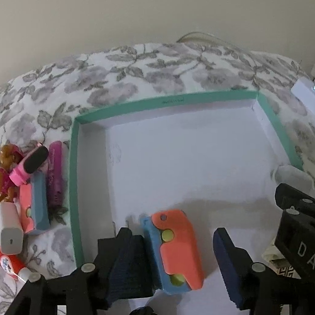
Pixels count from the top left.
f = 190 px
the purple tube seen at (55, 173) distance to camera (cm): 18.9
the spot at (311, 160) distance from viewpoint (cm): 19.3
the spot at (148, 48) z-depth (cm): 31.7
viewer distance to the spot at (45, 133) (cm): 23.0
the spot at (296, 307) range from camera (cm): 4.0
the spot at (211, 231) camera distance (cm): 15.7
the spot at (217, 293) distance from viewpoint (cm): 12.8
